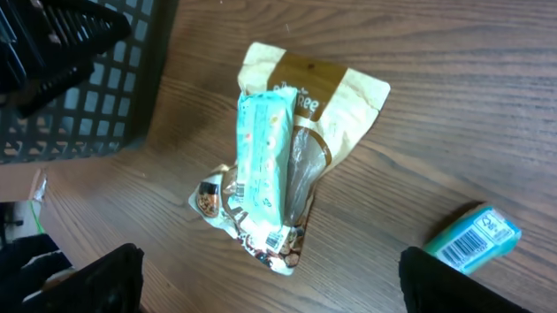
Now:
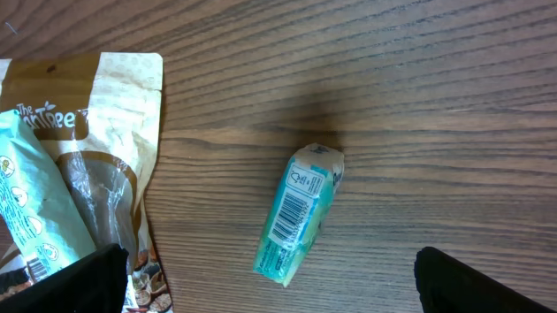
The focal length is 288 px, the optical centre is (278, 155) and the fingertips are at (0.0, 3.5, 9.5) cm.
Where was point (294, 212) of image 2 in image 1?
[471, 246]
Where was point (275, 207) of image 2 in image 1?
[451, 234]
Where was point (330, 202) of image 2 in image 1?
[505, 253]
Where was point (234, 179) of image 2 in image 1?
[400, 198]
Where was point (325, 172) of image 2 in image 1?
[516, 230]
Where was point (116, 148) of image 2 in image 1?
[328, 137]
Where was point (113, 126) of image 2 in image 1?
[336, 122]
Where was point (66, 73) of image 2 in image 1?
[321, 73]
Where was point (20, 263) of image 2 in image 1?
[216, 181]
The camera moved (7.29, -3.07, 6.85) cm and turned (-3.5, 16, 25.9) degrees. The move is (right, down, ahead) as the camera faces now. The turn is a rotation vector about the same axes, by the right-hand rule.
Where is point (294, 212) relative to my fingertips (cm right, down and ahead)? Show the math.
Match in image 1: (471, 246)
Lens distortion: small
Without the rotation = (471, 246) rotated by (3.5, -16, -25.9) degrees = (385, 153)
Shift in x = 385 - 294 = 91 px
Pixels from centre = 385 - 278 = 107 px
Depth = (focal length × move right - pixels from centre × move ahead) / shift = (288 × 7.29 - 107 × 6.85) / 91 = (2099.52 - 732.95) / 91 = 1366.57 / 91 = 15.0 cm
Right of the camera = (x - centre x) × depth / focal length = (294 - 278) × 15.0 / 288 = 0.8 cm
Down from the camera = (y - centre y) × depth / focal length = (212 - 155) × 15.0 / 288 = 3.0 cm
From the fingertips = (right, down, depth) - fingertips = (0.8, 3.0, 15.0) - (0.0, 3.5, 9.5) = (0.8, -0.5, 5.5) cm
Between the fingers? no
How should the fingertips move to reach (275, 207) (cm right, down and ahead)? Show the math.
Match in image 1: (451, 234)
Lens distortion: small
Without the rotation = (451, 234) rotated by (3.5, -16, -25.9) degrees = (367, 151)
Shift in x = 367 - 275 = 92 px
Pixels from centre = 367 - 278 = 89 px
Depth = (focal length × move right - pixels from centre × move ahead) / shift = (288 × 7.29 - 89 × 6.85) / 92 = (2099.52 - 609.65) / 92 = 1489.87 / 92 = 16.2 cm
Right of the camera = (x - centre x) × depth / focal length = (275 - 278) × 16.2 / 288 = -0.2 cm
Down from the camera = (y - centre y) × depth / focal length = (207 - 155) × 16.2 / 288 = 2.9 cm
From the fingertips = (right, down, depth) - fingertips = (-0.2, 2.9, 16.2) - (0.0, 3.5, 9.5) = (-0.2, -0.6, 6.7) cm
Between the fingers? no
